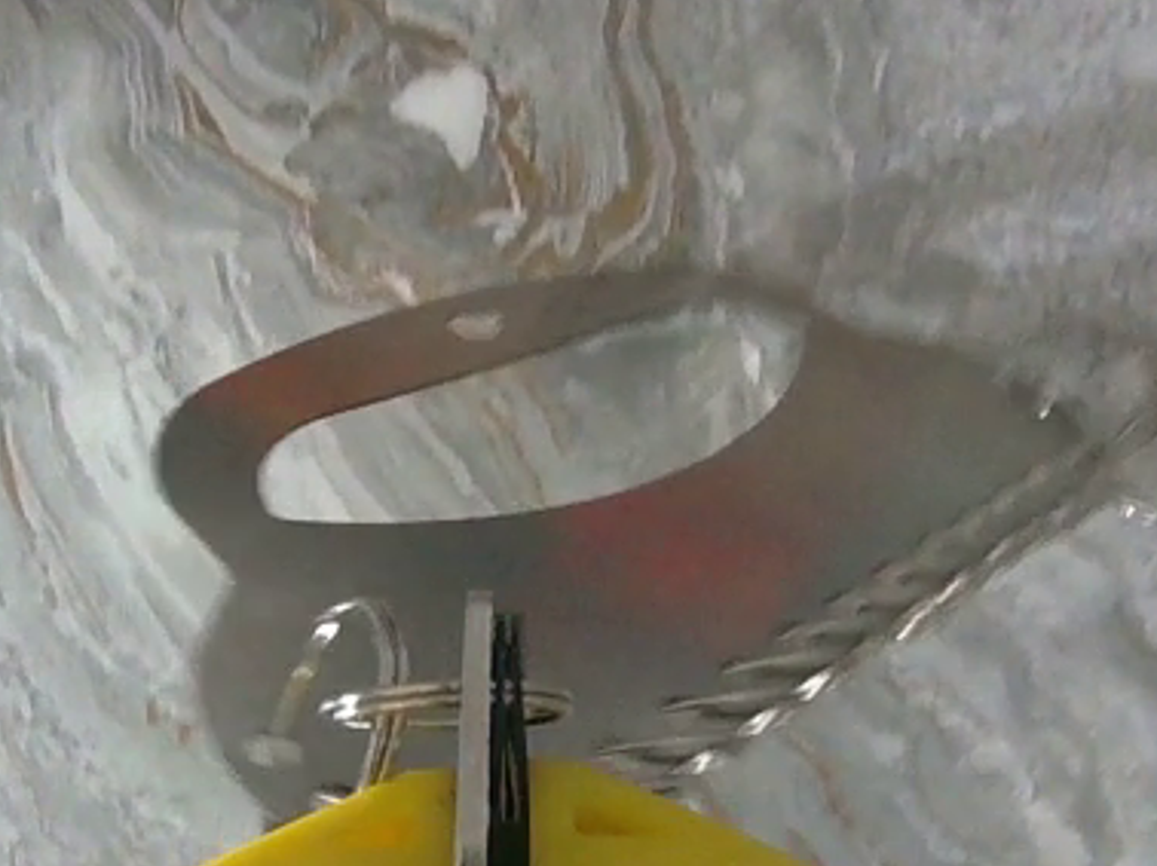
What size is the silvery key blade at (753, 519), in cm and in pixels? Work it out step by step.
Physical size ~ 15.1 cm
Opposite edges: (224, 565), (1097, 490)
Size in pixels = sqrt((1097 - 224)**2 + (565 - 490)**2) = 876 px
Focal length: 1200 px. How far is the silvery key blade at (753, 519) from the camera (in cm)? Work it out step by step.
Depth = focal length * physical size / size in pixels = 1200 * 15.1 / 876 = 20.7 cm
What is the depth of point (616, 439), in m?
0.21
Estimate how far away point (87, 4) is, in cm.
26.0
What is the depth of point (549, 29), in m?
0.23
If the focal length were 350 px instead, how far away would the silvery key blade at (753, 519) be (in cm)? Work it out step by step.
Depth = focal length * physical size / size in pixels = 350 * 15.1 / 876 = 6.0 cm
